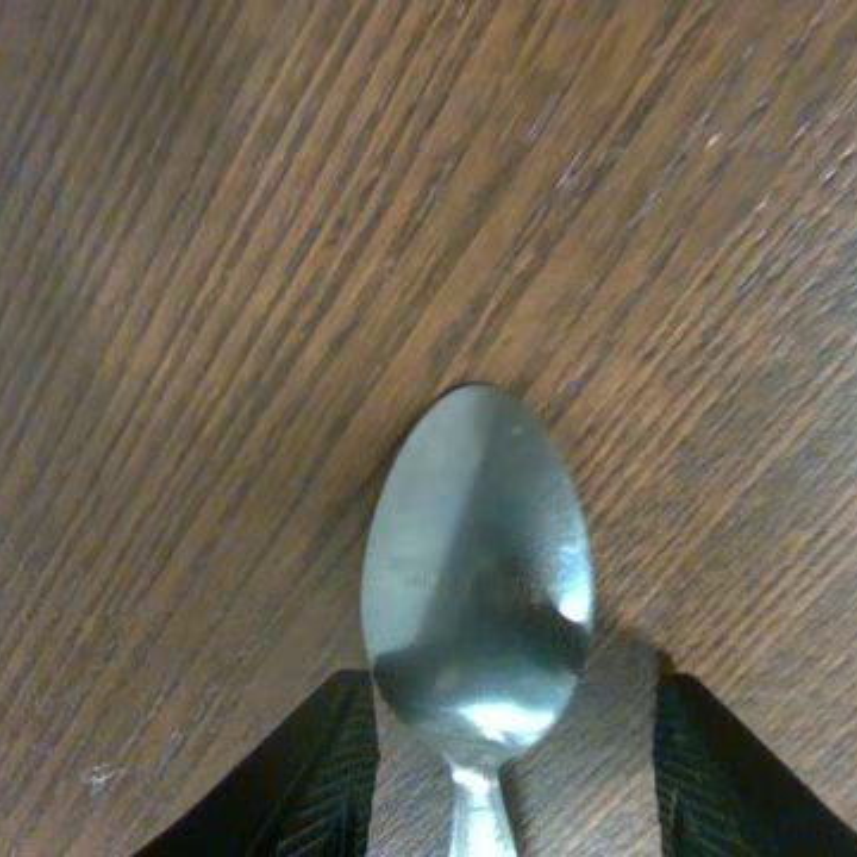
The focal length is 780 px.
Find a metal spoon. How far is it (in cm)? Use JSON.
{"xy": [477, 555], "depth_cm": 9.3}
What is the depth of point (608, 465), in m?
0.09
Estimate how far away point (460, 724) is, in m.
0.10
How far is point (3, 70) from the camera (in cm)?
9.3
